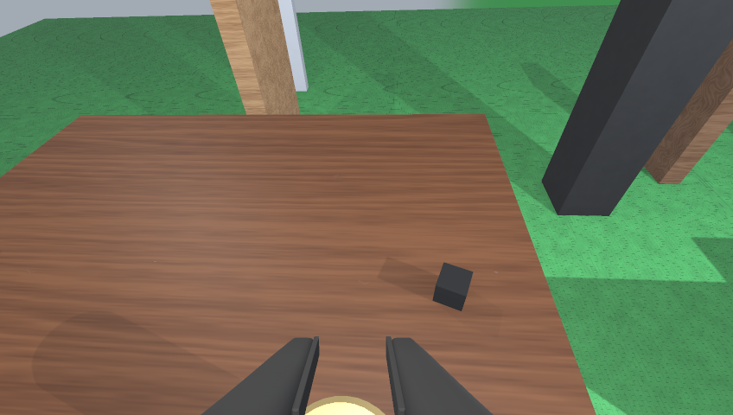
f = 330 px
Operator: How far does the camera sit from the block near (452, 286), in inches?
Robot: about 12.3 inches
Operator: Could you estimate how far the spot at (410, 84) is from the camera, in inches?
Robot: about 101.9 inches
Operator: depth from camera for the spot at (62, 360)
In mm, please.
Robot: about 307 millimeters
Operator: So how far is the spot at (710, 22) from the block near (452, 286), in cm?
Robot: about 129.1 centimeters
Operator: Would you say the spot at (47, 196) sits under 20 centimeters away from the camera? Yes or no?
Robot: no
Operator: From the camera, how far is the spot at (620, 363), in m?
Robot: about 1.092 meters
